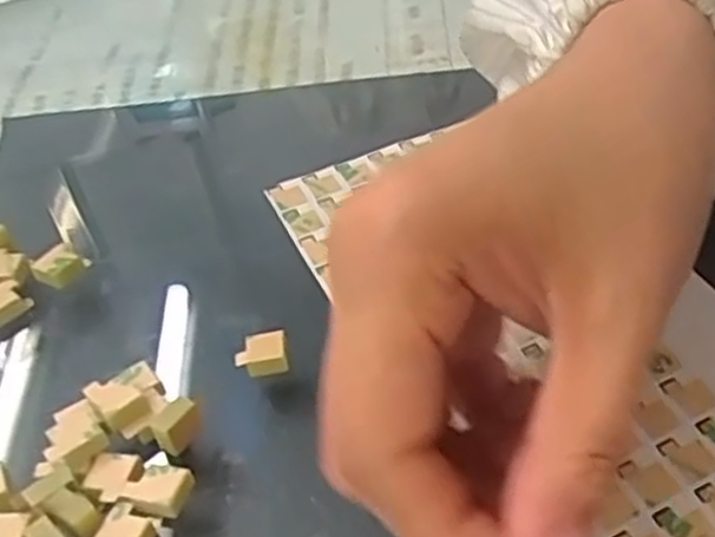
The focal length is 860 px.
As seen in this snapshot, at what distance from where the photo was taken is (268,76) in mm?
349

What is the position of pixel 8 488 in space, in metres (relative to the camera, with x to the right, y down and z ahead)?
(-0.079, 0.051, 0.213)

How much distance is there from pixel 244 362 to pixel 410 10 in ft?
0.678

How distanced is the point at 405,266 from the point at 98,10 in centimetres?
30.1

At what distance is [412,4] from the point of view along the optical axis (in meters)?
0.379

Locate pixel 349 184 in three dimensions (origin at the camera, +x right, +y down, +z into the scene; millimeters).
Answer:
(-1, -27, 289)

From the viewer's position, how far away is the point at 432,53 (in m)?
0.349

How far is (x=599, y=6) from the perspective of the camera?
0.204 meters

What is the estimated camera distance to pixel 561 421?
0.146 m

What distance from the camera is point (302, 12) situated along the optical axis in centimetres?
38.2

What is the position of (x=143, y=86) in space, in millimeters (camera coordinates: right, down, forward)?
(-80, -70, 354)

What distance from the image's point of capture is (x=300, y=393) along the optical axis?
240 millimetres

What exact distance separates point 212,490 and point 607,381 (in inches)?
4.56

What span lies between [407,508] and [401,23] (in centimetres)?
26.9

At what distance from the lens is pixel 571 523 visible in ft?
0.469

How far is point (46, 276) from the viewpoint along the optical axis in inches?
10.48
